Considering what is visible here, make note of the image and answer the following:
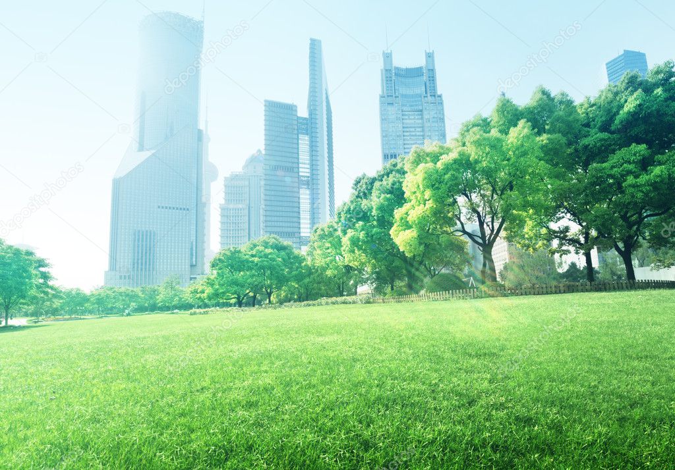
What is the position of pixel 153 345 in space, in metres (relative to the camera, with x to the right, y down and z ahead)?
(-4.73, 2.84, 8.69)

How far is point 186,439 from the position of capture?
9.26ft

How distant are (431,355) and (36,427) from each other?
4840 millimetres

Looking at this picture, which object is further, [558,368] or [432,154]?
[432,154]

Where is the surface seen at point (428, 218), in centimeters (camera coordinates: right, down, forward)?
(663, -117, 2448)

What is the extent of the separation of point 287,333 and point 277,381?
16.5 feet

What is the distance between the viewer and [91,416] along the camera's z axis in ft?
11.3

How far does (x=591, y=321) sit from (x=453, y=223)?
60.0 feet

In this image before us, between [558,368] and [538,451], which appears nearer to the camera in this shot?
[538,451]

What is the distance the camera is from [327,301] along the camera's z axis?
118 ft

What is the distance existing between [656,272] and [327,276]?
38.4m

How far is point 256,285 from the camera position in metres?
45.9

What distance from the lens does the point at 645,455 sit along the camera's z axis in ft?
8.21

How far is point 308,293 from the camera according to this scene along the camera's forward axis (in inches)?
1921

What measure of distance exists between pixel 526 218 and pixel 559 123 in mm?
7380

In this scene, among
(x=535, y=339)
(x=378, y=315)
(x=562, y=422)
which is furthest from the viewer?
(x=378, y=315)

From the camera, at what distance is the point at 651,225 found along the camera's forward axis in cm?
2312

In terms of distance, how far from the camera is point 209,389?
13.4 ft

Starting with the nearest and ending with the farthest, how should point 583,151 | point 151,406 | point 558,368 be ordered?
point 151,406
point 558,368
point 583,151

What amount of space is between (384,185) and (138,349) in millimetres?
27051

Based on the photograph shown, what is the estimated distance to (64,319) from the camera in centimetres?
5938

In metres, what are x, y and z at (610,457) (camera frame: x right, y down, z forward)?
(2.03, 1.66, 2.50)

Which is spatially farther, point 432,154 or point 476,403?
point 432,154
